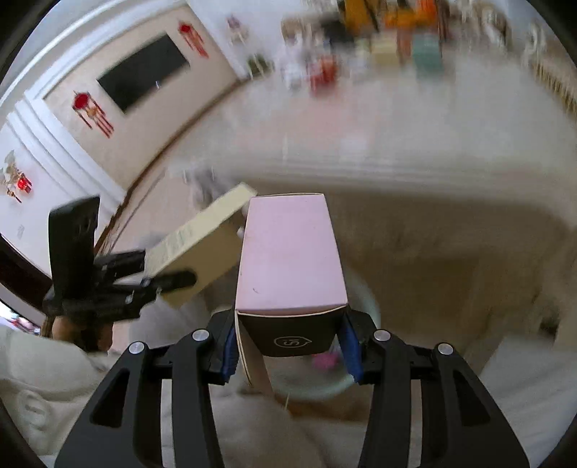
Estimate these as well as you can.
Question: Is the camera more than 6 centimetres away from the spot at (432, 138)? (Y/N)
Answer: Y.

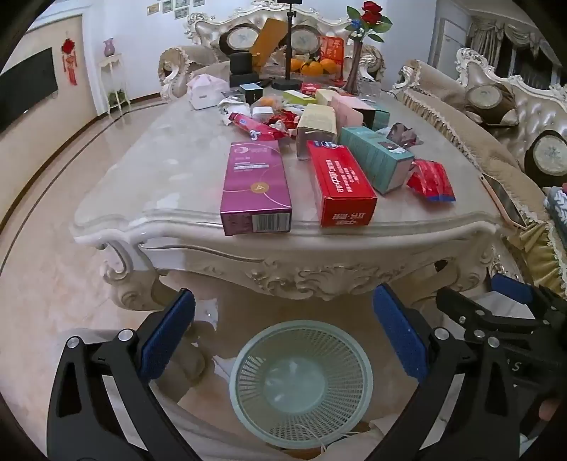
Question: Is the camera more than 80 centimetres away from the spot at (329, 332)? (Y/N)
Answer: N.

